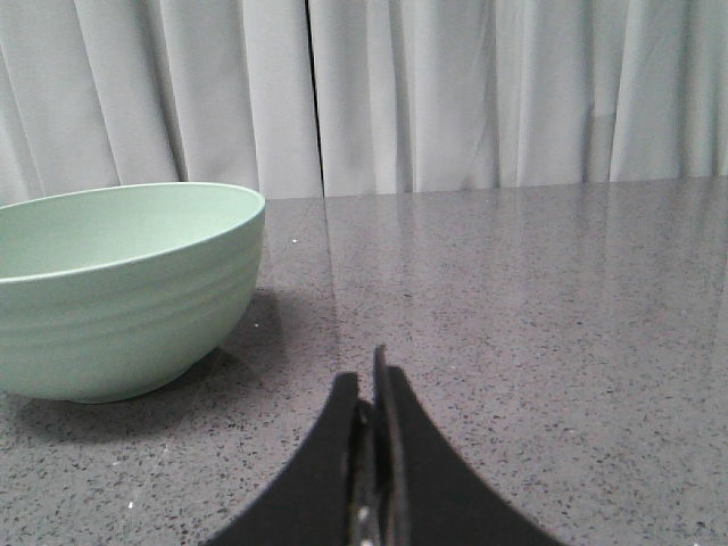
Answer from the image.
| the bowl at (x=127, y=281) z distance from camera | 25.4 centimeters |
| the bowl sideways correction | Left 10.9 centimeters |
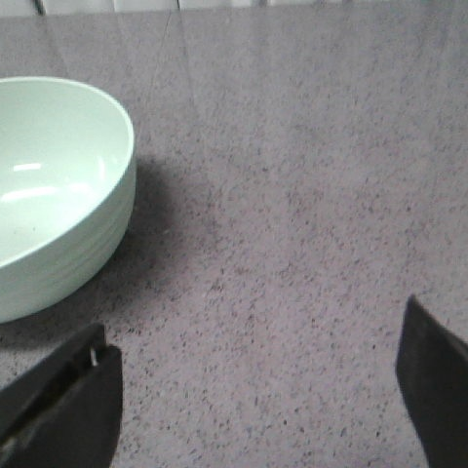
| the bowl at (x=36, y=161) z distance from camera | 39.3 centimeters |
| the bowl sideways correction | Left 17.6 centimeters |
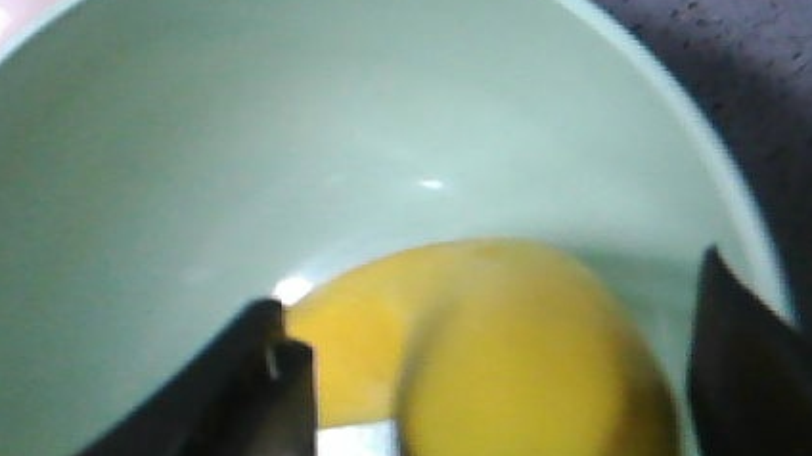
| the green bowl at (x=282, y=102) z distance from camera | 24.0 centimeters |
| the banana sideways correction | Right 0.3 centimeters |
